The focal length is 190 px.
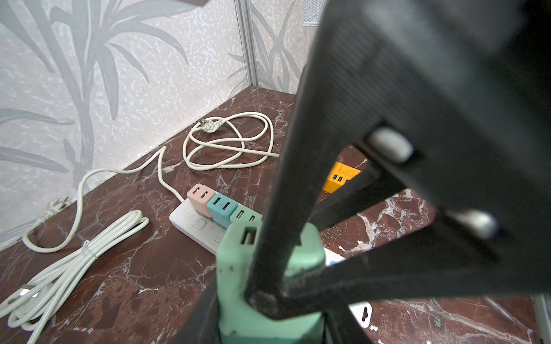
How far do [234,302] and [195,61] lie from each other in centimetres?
64.6

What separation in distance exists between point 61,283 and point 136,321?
0.120 m

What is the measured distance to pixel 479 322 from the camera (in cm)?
22.0

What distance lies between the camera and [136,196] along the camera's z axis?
39.4cm

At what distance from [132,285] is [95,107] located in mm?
362

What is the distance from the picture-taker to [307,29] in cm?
57.1

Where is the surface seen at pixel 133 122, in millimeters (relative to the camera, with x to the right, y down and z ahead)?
(-353, -113, 483)

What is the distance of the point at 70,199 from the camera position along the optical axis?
1.350ft

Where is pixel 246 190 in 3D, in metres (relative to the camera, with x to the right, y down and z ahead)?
(-0.055, 0.035, 0.382)

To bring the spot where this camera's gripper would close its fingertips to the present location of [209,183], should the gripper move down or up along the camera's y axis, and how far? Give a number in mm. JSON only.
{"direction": "up", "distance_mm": 26}

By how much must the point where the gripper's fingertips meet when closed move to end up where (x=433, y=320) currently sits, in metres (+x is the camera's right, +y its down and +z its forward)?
(0.185, 0.111, 0.130)

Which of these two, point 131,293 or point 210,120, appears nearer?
point 131,293

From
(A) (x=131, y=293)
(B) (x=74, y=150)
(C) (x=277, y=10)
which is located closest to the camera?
(A) (x=131, y=293)

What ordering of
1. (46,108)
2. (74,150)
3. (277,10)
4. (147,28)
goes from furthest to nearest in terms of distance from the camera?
1. (277,10)
2. (147,28)
3. (74,150)
4. (46,108)

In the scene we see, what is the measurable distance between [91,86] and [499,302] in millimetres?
739

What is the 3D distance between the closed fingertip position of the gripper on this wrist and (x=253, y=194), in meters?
0.282

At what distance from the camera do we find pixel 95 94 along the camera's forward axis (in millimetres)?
410

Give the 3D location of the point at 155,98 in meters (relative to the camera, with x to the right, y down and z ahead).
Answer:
(-0.313, -0.179, 0.509)

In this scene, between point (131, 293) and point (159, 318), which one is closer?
point (159, 318)

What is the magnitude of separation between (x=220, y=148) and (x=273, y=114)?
0.189 metres

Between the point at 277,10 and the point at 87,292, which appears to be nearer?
the point at 87,292

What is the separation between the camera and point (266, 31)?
0.642 m

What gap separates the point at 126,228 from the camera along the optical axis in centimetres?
31.5

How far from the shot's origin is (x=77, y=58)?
37.3 cm

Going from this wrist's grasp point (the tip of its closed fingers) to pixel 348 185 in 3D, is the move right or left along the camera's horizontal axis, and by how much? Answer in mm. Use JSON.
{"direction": "right", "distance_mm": 37}

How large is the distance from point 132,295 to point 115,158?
0.337m

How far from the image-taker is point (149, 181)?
0.423m
